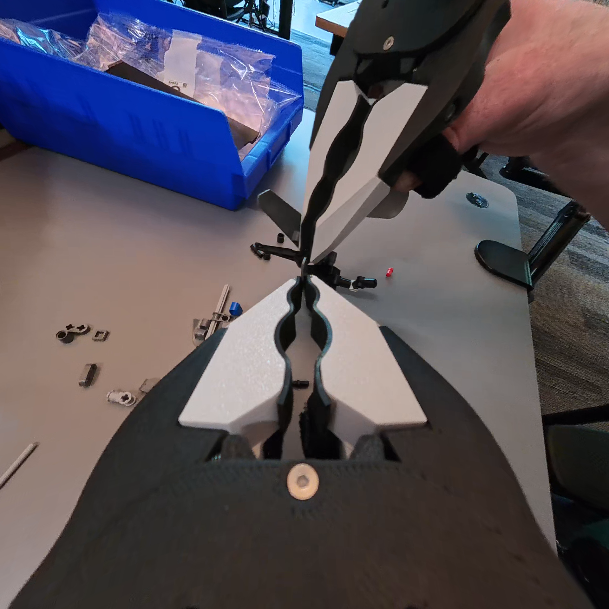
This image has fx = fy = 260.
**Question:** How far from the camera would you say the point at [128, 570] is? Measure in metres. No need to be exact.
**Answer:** about 0.04 m

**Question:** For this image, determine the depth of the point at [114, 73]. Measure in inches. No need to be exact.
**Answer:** about 12 in

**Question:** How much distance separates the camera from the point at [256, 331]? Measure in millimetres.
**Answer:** about 93 mm

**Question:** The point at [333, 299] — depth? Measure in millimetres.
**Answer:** about 110 mm

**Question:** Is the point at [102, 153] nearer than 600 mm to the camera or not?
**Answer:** yes

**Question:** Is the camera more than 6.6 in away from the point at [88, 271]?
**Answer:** yes

